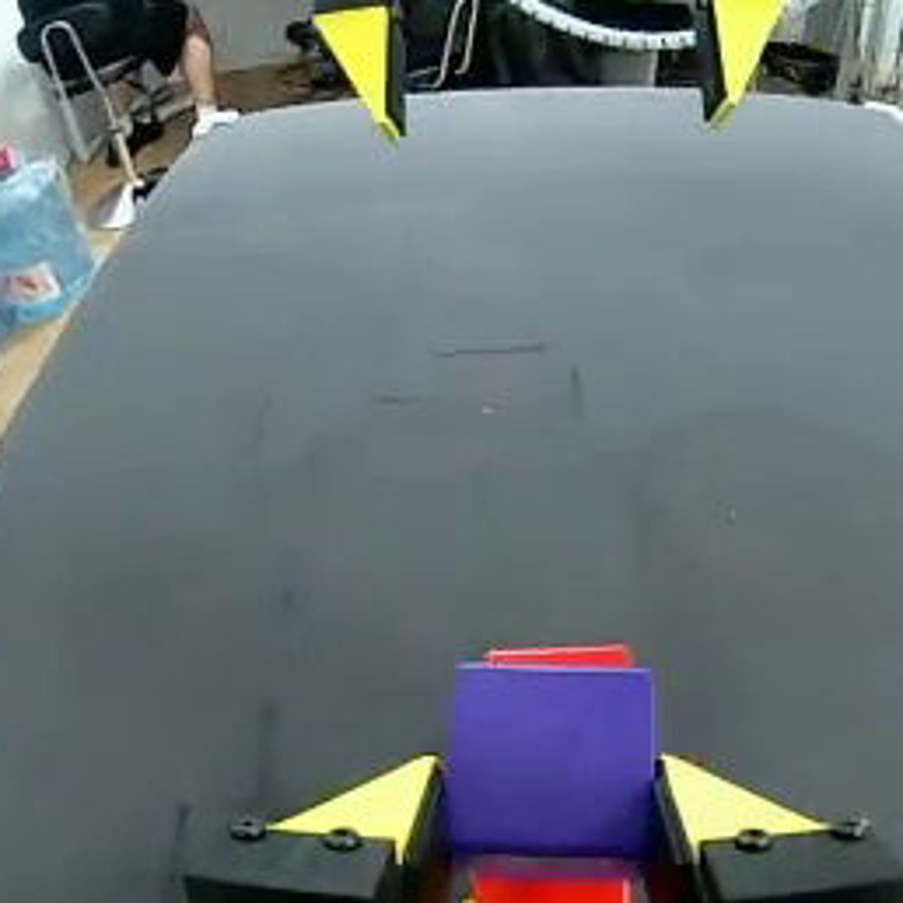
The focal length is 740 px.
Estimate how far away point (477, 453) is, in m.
0.347
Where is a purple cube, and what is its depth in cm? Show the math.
Location: (554, 754)
Endpoints: (447, 760), (657, 765)
Size in pixels = √((657 − 447)² + (765 − 760)²) = 210 px
Physical size ≈ 3.0 cm
Depth = focal length × physical size / size in pixels = 740 × 3.0 / 210 = 10.6 cm
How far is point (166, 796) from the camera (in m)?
0.244
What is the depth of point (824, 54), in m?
2.111
